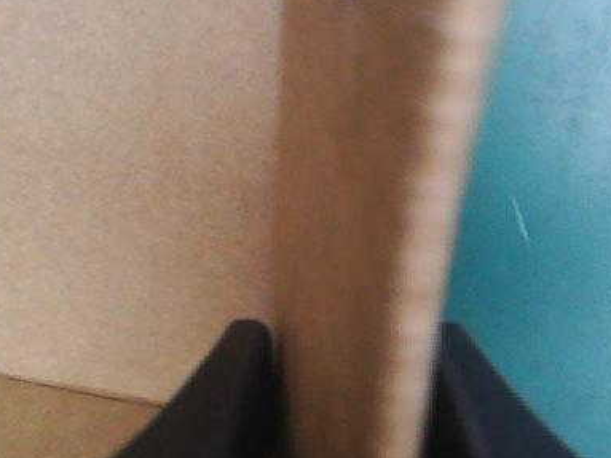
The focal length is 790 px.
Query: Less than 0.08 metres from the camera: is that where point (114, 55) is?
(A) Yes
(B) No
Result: (B)
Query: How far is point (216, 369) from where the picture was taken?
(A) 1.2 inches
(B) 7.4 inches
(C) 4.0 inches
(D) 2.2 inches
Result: (C)
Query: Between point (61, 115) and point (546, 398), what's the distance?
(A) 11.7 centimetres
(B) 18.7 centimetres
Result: (A)
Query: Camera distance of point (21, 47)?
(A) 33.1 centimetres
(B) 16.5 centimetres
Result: (B)
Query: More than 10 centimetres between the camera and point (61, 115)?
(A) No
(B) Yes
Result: (B)
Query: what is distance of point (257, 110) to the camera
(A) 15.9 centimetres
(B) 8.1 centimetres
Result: (A)
